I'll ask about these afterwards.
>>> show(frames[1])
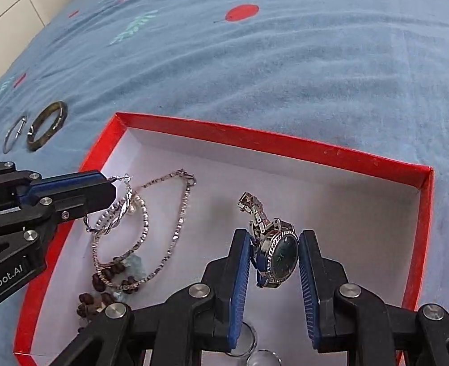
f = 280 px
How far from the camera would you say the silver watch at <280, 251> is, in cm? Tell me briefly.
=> Estimated at 10.8 centimeters.
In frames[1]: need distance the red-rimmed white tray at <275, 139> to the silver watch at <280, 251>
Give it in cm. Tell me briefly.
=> roughly 5.5 centimeters
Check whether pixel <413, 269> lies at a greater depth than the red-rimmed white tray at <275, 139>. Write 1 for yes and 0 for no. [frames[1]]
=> 0
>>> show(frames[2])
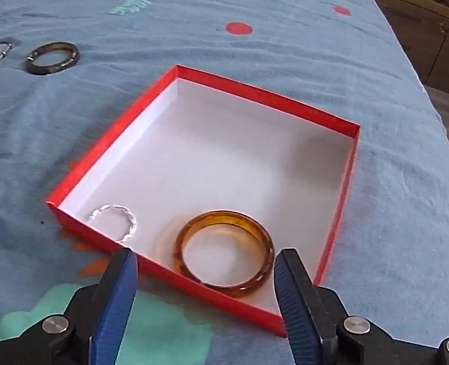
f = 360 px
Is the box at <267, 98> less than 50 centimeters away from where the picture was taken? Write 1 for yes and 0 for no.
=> 1
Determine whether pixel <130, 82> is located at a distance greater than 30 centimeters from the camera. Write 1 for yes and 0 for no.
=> 1
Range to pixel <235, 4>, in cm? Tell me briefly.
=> Somewhere near 61.8 centimeters.
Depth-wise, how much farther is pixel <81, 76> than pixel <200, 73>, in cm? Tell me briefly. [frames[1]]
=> 9.6 centimeters behind.
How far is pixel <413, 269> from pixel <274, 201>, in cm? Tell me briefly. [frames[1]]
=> That's roughly 8.5 centimeters.
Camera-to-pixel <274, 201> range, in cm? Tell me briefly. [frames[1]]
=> Pixel <274, 201> sits about 15.5 centimeters away.
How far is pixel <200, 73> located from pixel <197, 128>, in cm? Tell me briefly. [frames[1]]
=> Best guess: 11.3 centimeters.
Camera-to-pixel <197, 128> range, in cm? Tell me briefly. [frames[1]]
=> Depth: 15.9 centimeters.
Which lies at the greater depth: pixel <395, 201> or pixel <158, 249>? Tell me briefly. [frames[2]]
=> Pixel <395, 201> is the farther one.
